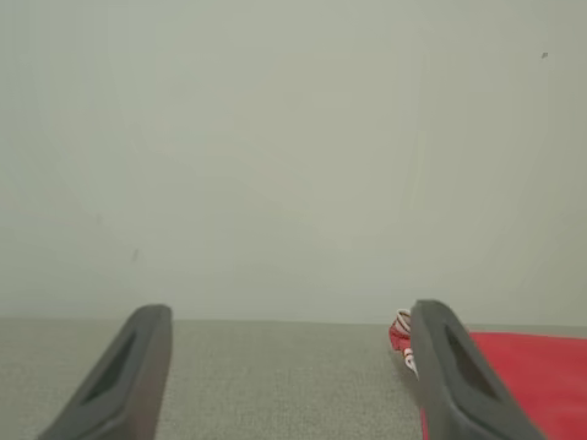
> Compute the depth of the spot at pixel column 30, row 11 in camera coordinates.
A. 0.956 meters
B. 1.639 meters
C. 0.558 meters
C.
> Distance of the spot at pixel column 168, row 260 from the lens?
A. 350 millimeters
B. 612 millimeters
B.
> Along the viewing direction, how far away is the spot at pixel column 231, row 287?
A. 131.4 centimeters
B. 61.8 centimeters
B.
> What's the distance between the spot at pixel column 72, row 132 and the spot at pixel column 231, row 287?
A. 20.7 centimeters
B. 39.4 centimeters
A.
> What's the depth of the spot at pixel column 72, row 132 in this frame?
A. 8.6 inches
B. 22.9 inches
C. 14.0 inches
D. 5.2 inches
B.
